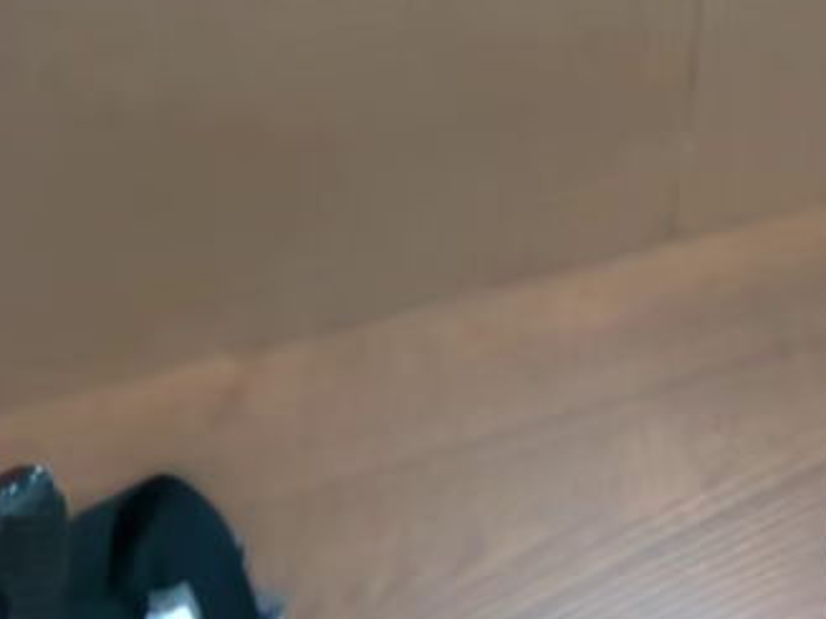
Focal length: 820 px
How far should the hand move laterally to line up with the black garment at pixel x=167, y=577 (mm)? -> Left: 165 mm.
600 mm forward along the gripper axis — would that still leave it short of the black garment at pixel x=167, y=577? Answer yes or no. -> No.
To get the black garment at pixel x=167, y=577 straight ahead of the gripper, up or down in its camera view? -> Down.
